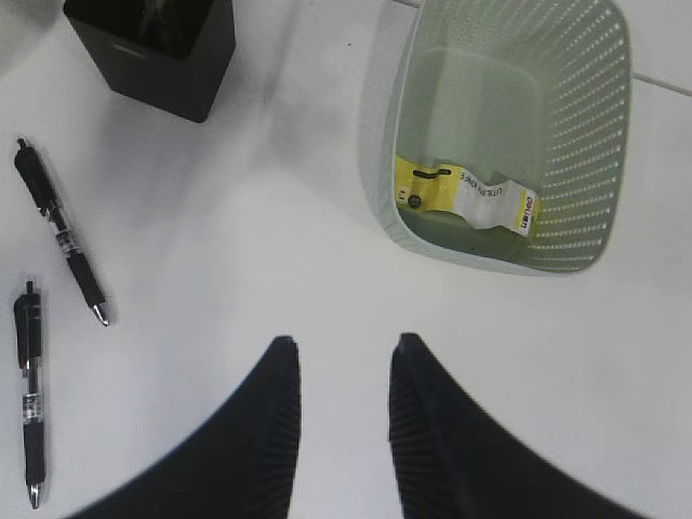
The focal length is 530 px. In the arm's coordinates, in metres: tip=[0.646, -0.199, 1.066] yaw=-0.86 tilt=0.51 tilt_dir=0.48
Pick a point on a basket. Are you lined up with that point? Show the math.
Basket: at (513, 89)
Spot straight below the gripper: (287, 296)
Offset right in the picture ≈ 0.191 m
Offset up in the picture ≈ 0.174 m
Picture right, in the arm's axes = (cos(yaw), sin(yaw)) = (cos(-0.86), sin(-0.86)) = (0.652, -0.758)
Picture up, in the arm's axes = (-sin(yaw), cos(yaw)) = (0.758, 0.652)
Move = offset right * picture right + offset up * picture up = 0.191 * (0.652, -0.758) + 0.174 * (0.758, 0.652) = (0.256, -0.031) m
Target = tip + move = (0.646, -0.199) + (0.256, -0.031) = (0.902, -0.230) m
Distance to move = sqrt(0.256^2 + (-0.031)^2) = 0.258 m
Lined up (within 0.02 m)? 0.258 >= 0.02, so no
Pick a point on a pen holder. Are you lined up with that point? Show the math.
Pen holder: at (162, 53)
Spot straight below the gripper: (287, 296)
Offset right in the picture ≈ -0.077 m
Offset up in the picture ≈ 0.145 m
Picture right, in the arm's axes = (cos(yaw), sin(yaw)) = (cos(-0.86), sin(-0.86)) = (0.652, -0.758)
Picture up, in the arm's axes = (-sin(yaw), cos(yaw)) = (0.758, 0.652)
Move = offset right * picture right + offset up * picture up = -0.077 * (0.652, -0.758) + 0.145 * (0.758, 0.652) = (0.060, 0.153) m
Target = tip + move = (0.646, -0.199) + (0.060, 0.153) = (0.706, -0.046) m
Distance to move = sqrt(0.060^2 + 0.153^2) = 0.164 m
Lined up (within 0.02 m)? 0.164 >= 0.02, so no
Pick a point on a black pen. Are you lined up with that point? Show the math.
Black pen: at (27, 161)
Spot straight below the gripper: (287, 296)
Offset right in the picture ≈ -0.182 m
Offset up in the picture ≈ 0.097 m
Picture right, in the arm's axes = (cos(yaw), sin(yaw)) = (cos(-0.86), sin(-0.86)) = (0.652, -0.758)
Picture up, in the arm's axes = (-sin(yaw), cos(yaw)) = (0.758, 0.652)
Move = offset right * picture right + offset up * picture up = -0.182 * (0.652, -0.758) + 0.097 * (0.758, 0.652) = (-0.045, 0.201) m
Target = tip + move = (0.646, -0.199) + (-0.045, 0.201) = (0.601, 0.002) m
Distance to move = sqrt((-0.045)^2 + 0.201^2) = 0.206 m
Lined up (within 0.02 m)? 0.206 >= 0.02, so no
